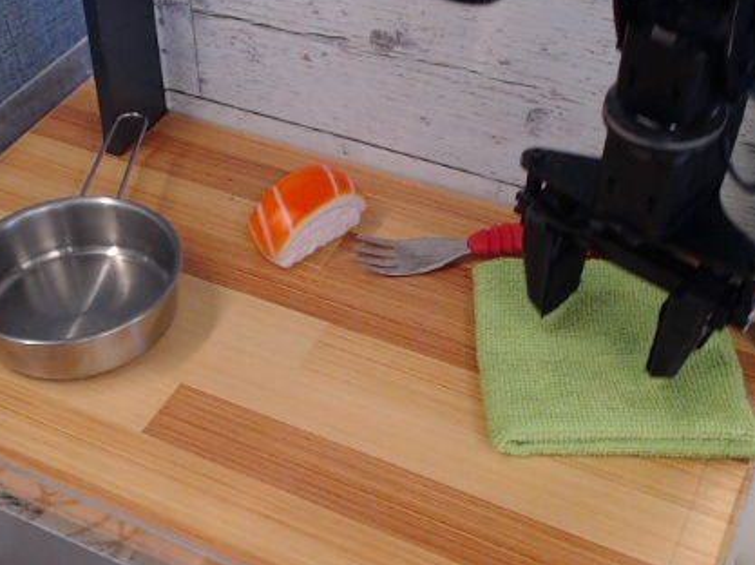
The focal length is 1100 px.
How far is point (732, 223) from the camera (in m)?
0.397
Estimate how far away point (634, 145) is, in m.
0.365
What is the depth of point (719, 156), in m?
0.396
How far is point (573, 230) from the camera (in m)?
0.433
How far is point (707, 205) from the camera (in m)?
0.404
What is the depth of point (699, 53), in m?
0.337
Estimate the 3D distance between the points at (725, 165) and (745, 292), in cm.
5.0
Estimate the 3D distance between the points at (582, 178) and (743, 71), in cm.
8.3
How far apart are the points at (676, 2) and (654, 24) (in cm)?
1.5
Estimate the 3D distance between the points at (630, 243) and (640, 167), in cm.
4.5
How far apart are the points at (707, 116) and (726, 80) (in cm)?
2.3
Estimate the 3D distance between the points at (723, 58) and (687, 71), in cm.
1.4
